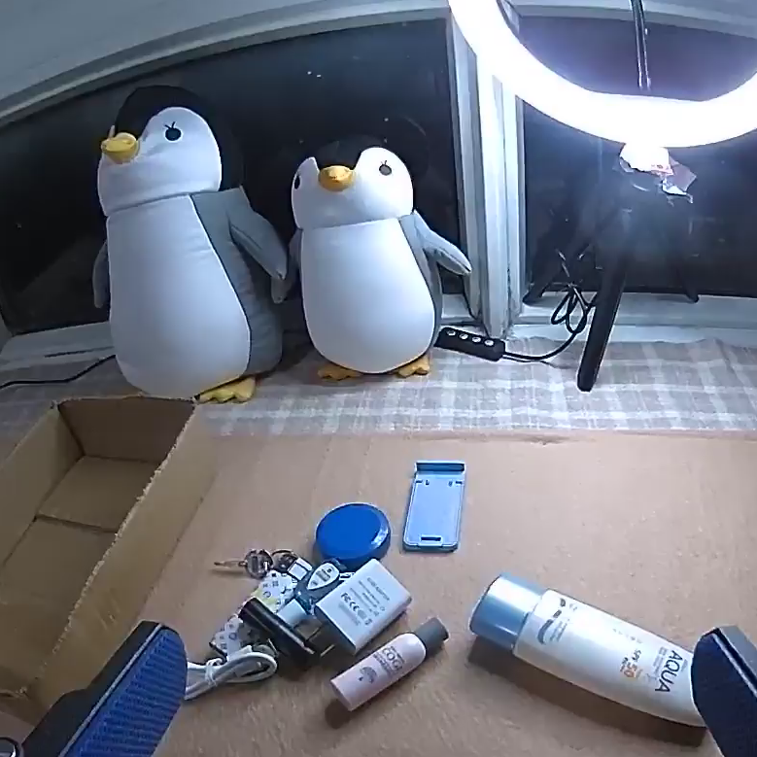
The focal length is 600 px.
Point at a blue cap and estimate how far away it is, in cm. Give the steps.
Pixel: (500, 614)
Edge pixels: (488, 640), (520, 581)
Apparent size = sqrt((520 - 488)**2 + (640 - 581)**2) = 67 px
Actual size ~ 3.8 cm
Depth = focal length * actual size / apparent size = 600 * 3.8 / 67 = 34.0 cm
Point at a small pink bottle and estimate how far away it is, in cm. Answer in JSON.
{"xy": [409, 650], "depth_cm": 31.4}
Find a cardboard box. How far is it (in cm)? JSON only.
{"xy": [25, 597], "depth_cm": 36.4}
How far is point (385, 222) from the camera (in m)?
0.47
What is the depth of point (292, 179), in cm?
54.7
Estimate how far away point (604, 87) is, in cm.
37.1
